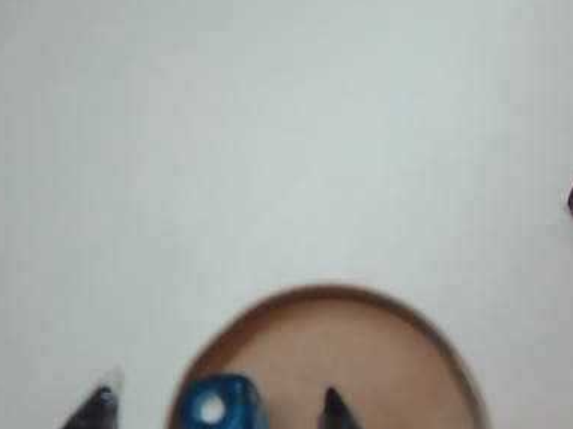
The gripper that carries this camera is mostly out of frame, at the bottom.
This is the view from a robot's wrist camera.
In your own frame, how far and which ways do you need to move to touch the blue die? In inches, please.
Move 0.0 inches right, 0.5 inches down and 0.3 inches forward.
